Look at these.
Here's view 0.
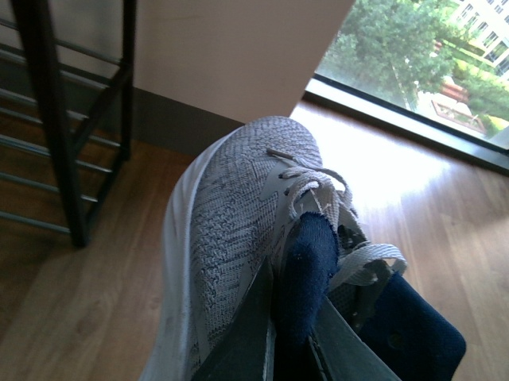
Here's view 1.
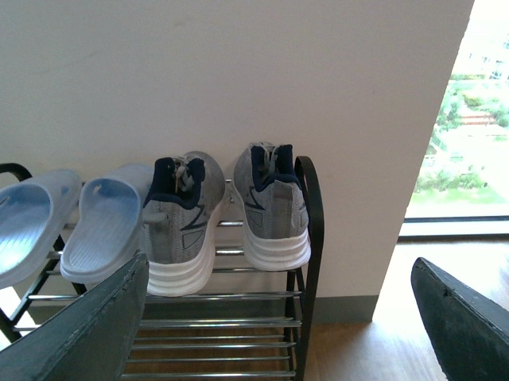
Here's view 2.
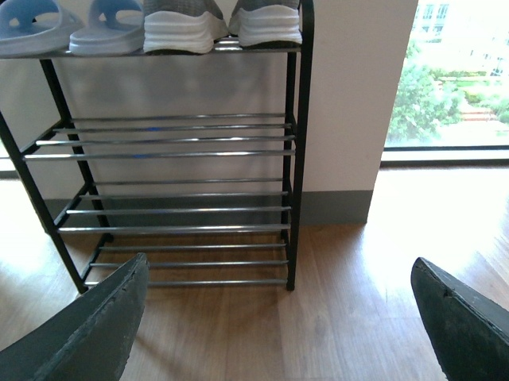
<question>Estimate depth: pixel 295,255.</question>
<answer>0.672 metres</answer>
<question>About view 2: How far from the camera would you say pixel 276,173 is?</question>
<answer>0.840 metres</answer>
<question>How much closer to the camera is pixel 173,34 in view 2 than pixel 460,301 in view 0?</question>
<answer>0.417 metres</answer>
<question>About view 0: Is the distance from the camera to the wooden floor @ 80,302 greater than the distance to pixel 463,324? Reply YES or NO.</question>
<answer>NO</answer>
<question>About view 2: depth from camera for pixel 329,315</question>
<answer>0.660 metres</answer>
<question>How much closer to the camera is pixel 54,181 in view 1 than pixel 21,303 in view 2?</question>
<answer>0.243 metres</answer>
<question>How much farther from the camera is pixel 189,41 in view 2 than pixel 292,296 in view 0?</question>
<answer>0.326 metres</answer>
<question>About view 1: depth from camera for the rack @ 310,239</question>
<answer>0.358 metres</answer>
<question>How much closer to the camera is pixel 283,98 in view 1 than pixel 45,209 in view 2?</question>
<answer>0.088 metres</answer>
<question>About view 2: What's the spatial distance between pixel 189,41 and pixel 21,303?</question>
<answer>0.674 metres</answer>
